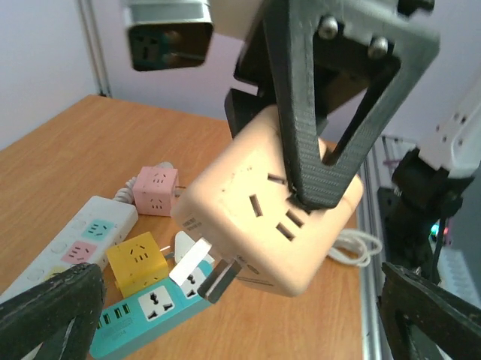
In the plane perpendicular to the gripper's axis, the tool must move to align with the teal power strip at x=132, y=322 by 12.1 centimeters to the left and 21.6 centimeters down.
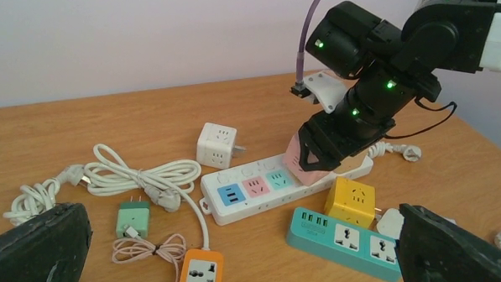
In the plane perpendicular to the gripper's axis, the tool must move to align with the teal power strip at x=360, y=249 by 16.0 centimeters to the right and 29.6 centimeters down.
